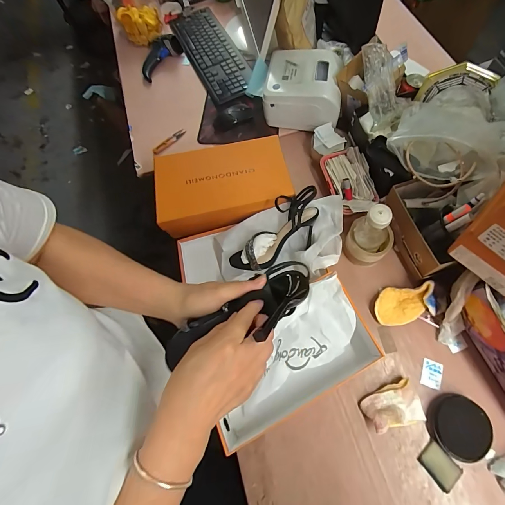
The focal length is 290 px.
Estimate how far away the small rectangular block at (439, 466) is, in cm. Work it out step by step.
Endpoints: (422, 449), (456, 483)
True size ≈ 8.1 cm
Apparent size = √((456 − 422)² + (483 − 449)²) = 48 px
Distance from the camera = focal length × true size ÷ apparent size = 290 × 8.1 ÷ 48 = 48.9 cm
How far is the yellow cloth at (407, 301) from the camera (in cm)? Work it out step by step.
Endpoints: (374, 302), (432, 293)
True size ≈ 11.8 cm
Apparent size = √((432 − 374)² + (302 − 293)²) = 59 px
Distance from the camera = focal length × true size ÷ apparent size = 290 × 11.8 ÷ 59 = 58.0 cm
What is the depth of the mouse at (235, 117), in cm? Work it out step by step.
Endpoints: (213, 126), (252, 108)
True size ≈ 11.7 cm
Apparent size = √((252 − 213)² + (126 − 108)²) = 43 px
Distance from the camera = focal length × true size ÷ apparent size = 290 × 11.7 ÷ 43 = 78.9 cm
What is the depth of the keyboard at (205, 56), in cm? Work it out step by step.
Endpoints: (188, 11), (239, 98)
True size ≈ 31.0 cm
Apparent size = √((239 − 188)² + (98 − 11)²) = 101 px
Distance from the camera = focal length × true size ÷ apparent size = 290 × 31.0 ÷ 101 = 89.0 cm
